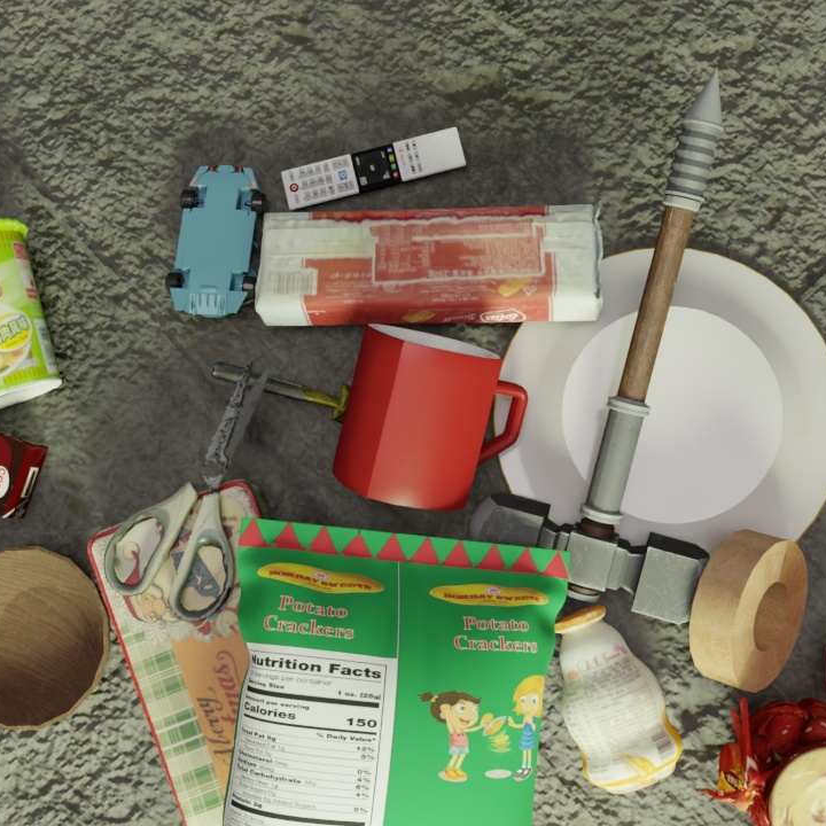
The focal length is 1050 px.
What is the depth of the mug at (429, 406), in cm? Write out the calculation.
Opposite edges: (347, 396), (517, 439)
Actual size across the view ~ 11.0 cm
Size in pixels = sqrt((517 - 347)**2 + (439 - 396)**2) = 175 px
Distance from the camera = focal length * actual size / size in pixels = 1050 * 11.0 / 175 = 66.0 cm
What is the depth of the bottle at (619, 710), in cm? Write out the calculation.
Opposite edges: (577, 610), (646, 787)
Actual size across the view ~ 11.8 cm
Size in pixels = sqrt((646 - 577)**2 + (787 - 610)**2) = 190 px
Distance from the camera = focal length * actual size / size in pixels = 1050 * 11.8 / 190 = 65.2 cm
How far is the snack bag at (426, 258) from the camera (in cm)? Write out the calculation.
Opposite edges: (258, 267), (601, 260)
Actual size across the view ~ 22.5 cm
Size in pixels = sqrt((601 - 258)**2 + (267 - 260)**2) = 343 px
Distance from the camera = focal length * actual size / size in pixels = 1050 * 22.5 / 343 = 68.9 cm
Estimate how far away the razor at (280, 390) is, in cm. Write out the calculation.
Opposite edges: (215, 363), (346, 409)
Actual size across the view ~ 9.2 cm
Size in pixels = sqrt((346 - 215)**2 + (409 - 363)**2) = 139 px
Distance from the camera = focal length * actual size / size in pixels = 1050 * 9.2 / 139 = 69.5 cm
